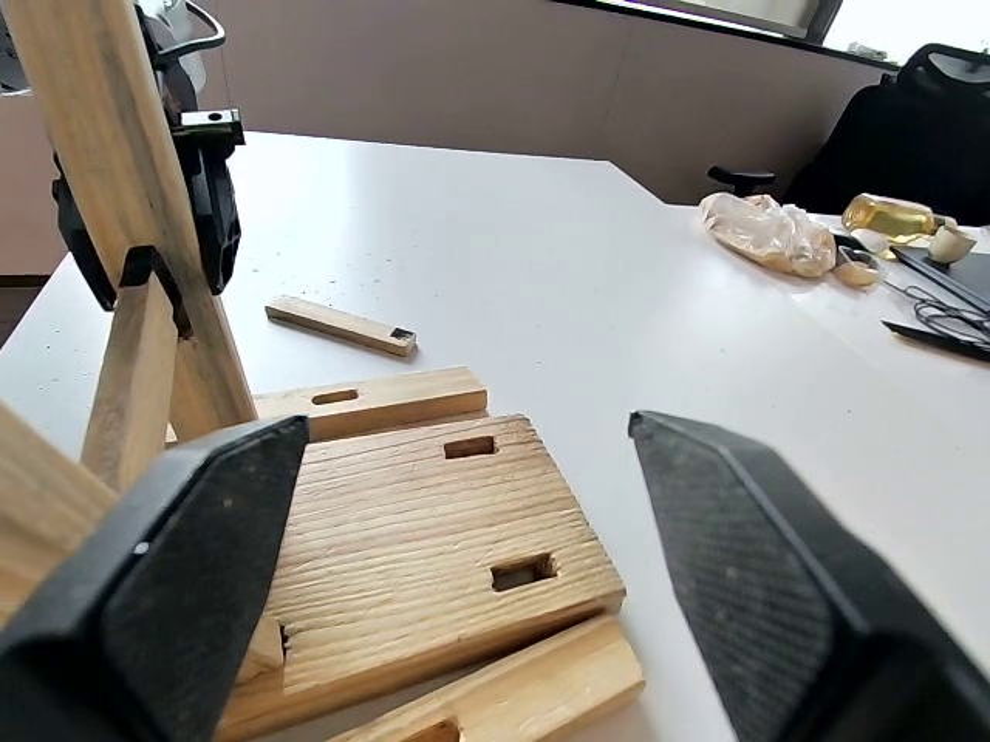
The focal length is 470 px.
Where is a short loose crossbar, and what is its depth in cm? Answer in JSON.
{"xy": [339, 326], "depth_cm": 38.8}
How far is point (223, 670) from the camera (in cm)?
7.1
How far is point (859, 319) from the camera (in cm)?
55.0
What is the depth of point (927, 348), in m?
0.522
